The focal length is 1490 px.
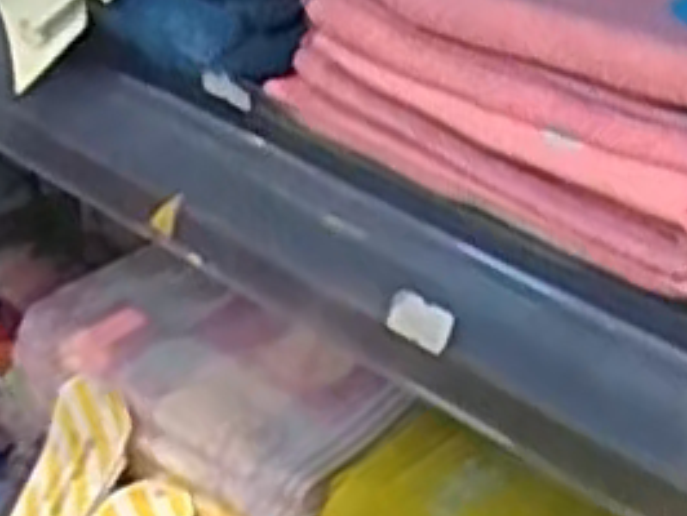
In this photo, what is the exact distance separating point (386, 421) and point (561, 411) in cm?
25.6

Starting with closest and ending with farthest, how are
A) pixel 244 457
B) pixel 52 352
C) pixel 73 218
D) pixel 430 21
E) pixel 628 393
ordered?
pixel 628 393 → pixel 430 21 → pixel 244 457 → pixel 52 352 → pixel 73 218

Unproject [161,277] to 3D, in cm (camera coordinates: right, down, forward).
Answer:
(-9.2, 1.0, 76.7)

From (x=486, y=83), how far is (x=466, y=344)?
7.7 centimetres

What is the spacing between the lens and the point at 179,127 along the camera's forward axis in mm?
522

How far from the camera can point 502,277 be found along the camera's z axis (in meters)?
0.420

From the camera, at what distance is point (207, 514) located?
648 mm

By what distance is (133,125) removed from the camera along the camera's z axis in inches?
21.27

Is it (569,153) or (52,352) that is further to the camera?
(52,352)

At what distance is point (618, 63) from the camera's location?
0.398m

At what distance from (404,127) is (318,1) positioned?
0.056 meters

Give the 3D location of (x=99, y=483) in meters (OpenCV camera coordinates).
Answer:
(-0.108, 0.100, 0.671)

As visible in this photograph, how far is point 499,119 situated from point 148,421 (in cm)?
29.7

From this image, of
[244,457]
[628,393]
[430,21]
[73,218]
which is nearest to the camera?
[628,393]

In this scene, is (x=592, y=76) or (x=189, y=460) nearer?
(x=592, y=76)

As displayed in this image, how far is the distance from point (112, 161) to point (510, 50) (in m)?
0.178

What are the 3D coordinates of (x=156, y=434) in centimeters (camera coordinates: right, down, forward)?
(-8.3, 7.9, 67.3)

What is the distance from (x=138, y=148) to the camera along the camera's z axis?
0.536 m

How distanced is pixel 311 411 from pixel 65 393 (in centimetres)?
11.9

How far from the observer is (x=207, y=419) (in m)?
0.653

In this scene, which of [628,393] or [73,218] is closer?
[628,393]

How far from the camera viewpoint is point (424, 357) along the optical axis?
427 mm

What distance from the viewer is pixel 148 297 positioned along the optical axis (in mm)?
753
